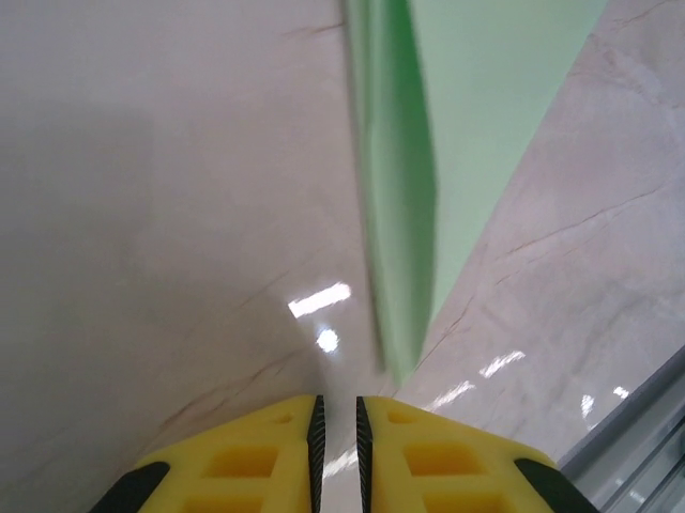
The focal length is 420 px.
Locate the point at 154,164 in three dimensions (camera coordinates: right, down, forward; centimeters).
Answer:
(-3.0, -1.6, 6.9)

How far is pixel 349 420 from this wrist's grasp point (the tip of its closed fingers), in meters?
0.01

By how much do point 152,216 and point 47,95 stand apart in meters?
0.02

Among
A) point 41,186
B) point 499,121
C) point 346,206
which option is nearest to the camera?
point 41,186

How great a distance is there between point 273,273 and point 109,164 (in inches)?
1.36

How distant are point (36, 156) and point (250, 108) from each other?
3.4 cm

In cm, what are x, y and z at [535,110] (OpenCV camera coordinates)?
(5.7, -4.2, 12.0)

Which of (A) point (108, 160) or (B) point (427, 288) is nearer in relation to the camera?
(A) point (108, 160)

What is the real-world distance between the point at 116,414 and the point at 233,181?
4.6cm

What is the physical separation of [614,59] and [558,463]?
15.0 cm

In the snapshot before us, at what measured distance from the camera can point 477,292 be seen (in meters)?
0.12

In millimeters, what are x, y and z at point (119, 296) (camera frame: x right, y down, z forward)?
(-36, 6, 70)

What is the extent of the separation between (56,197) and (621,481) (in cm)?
25.9

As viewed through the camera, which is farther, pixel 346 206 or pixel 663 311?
pixel 663 311

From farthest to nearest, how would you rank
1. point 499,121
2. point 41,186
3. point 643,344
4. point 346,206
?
point 643,344
point 499,121
point 346,206
point 41,186

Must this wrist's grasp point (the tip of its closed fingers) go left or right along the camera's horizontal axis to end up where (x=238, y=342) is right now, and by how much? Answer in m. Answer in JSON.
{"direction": "left", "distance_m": 0.020}

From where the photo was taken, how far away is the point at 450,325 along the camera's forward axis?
116 millimetres

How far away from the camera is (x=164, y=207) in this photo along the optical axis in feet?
0.23

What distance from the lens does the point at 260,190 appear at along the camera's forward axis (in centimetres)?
8.0

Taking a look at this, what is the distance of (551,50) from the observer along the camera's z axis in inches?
4.72

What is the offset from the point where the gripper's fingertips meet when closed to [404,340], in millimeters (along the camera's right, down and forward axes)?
(16, -14, 14)

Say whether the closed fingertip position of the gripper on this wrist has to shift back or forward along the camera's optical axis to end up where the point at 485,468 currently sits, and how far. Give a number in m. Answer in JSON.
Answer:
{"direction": "back", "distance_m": 0.032}

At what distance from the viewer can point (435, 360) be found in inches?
4.52

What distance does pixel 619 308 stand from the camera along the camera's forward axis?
17.1 centimetres

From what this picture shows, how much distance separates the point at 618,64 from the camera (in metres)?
0.14

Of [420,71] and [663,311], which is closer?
[420,71]

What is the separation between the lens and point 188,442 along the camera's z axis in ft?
0.22
